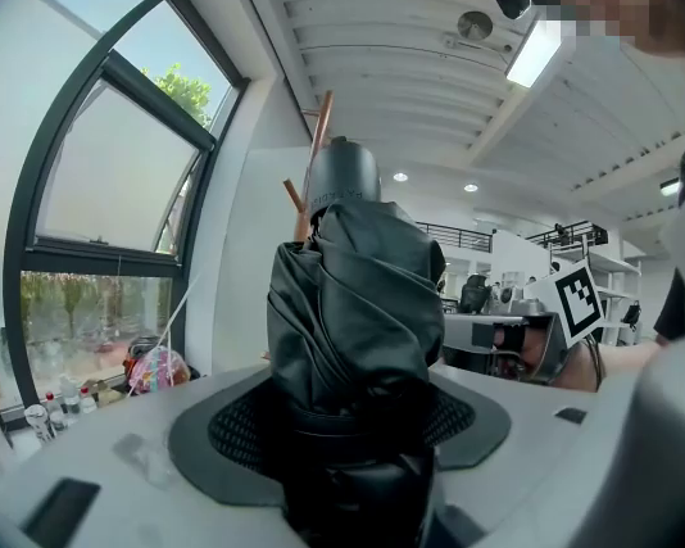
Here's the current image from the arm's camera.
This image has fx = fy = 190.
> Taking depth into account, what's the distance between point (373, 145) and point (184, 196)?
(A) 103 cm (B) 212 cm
B
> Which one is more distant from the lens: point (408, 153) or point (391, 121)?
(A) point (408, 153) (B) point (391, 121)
A
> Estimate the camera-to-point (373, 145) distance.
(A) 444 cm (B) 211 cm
B
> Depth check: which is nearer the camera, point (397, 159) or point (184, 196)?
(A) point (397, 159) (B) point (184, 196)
B
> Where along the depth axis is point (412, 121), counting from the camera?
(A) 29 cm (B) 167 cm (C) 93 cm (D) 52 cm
B
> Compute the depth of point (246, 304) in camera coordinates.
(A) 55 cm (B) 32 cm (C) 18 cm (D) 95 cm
D
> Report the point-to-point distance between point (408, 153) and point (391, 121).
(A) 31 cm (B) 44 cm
B
